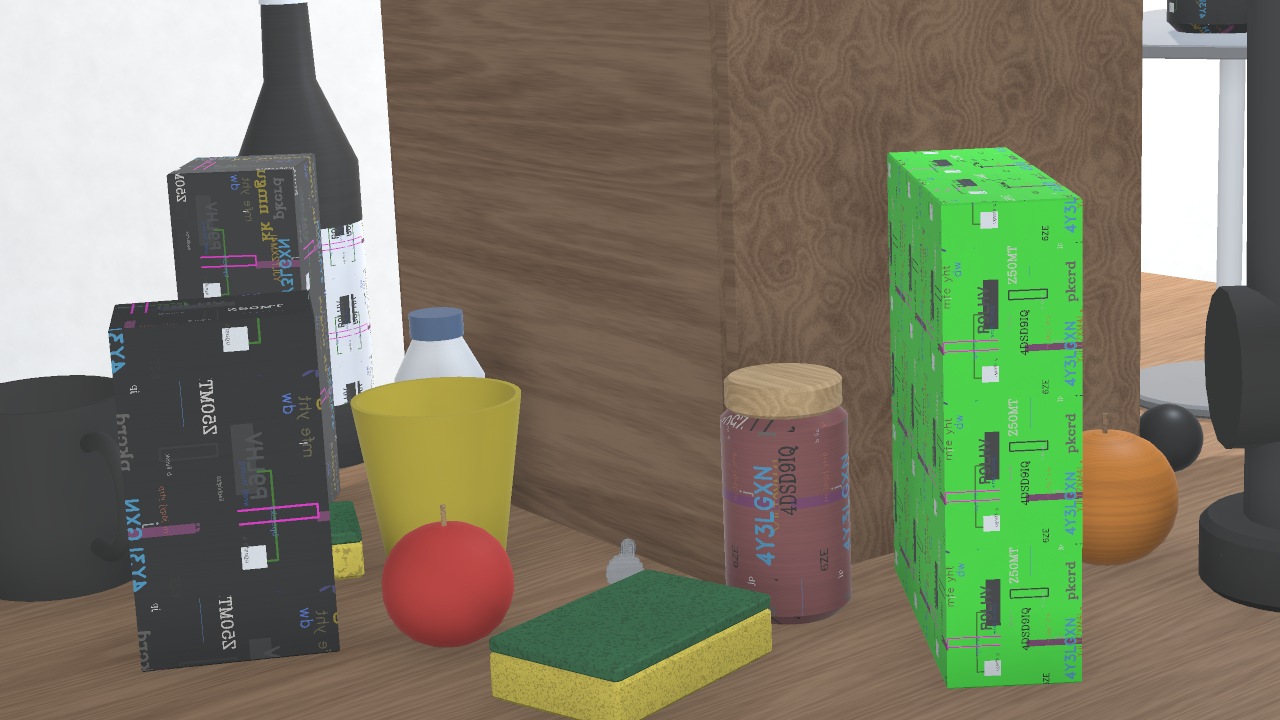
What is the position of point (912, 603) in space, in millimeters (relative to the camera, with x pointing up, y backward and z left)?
(-117, -1060, -131)

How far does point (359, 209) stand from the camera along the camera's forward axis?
1353mm

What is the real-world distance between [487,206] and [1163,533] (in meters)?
0.41

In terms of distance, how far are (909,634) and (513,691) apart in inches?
7.66

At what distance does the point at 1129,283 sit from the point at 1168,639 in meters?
0.28

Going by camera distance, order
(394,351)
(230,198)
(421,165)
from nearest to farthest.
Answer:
(230,198) < (421,165) < (394,351)

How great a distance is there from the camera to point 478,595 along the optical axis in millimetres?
1014

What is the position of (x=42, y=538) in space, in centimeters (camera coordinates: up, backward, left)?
(-9.1, -112.5, 30.6)

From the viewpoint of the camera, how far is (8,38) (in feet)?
12.94

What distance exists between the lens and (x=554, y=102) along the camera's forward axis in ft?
3.81

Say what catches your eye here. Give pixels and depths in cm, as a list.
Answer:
- mug (61, 490): 112.2 cm
- box (987, 412): 93.2 cm

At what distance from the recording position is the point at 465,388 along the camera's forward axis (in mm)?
1192

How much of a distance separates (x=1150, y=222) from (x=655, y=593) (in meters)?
2.93

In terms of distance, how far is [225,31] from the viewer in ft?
12.78

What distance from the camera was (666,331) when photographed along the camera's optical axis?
3.640ft

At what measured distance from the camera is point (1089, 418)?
122.1 centimetres

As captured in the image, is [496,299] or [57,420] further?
[496,299]

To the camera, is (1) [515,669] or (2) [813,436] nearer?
(1) [515,669]
